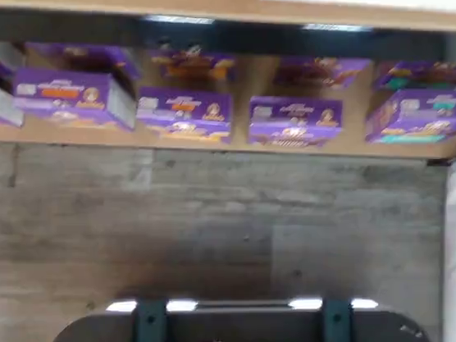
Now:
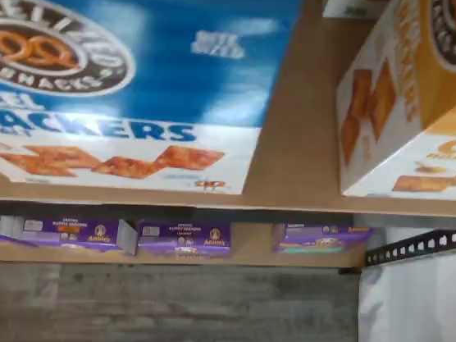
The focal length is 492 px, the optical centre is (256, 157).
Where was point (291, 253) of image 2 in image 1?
[387, 141]
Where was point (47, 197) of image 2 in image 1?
[296, 16]
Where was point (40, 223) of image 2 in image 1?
[156, 100]
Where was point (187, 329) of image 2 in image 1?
[276, 214]
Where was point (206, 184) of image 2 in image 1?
out of view
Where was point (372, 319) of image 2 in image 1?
out of view
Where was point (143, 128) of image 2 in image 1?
out of view
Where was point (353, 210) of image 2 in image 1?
out of view
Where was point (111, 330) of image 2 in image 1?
[203, 213]
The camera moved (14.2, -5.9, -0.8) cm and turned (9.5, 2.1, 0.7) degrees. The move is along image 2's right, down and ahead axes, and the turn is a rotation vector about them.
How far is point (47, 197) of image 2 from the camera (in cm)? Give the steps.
In image 1: (296, 16)
Lens distortion: small
Without the rotation = (296, 16) rotated by (-9.5, -2.1, -0.7) degrees = (276, 101)
Shift in x = 276 - 47 = 229 px
Pixels from centre = 276 - 256 = 20 px
Depth = (focal length · move right - pixels from centre · move ahead) / shift = (492 · 14.2 - 20 · (-0.8)) / 229 = (6986.4 - (-16)) / 229 = 7002.4 / 229 = 30.6 cm
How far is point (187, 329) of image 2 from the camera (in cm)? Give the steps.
In image 1: (276, 214)
Lens distortion: small
Without the rotation = (276, 214) rotated by (-9.5, -2.1, -0.7) degrees = (260, 299)
Shift in x = 260 - 187 = 73 px
Pixels from centre = 260 - 256 = 4 px
Depth = (focal length · move right - pixels from centre · move ahead) / shift = (492 · 14.2 - 4 · (-0.8)) / 73 = (6986.4 - (-3.2)) / 73 = 6989.6 / 73 = 95.7 cm
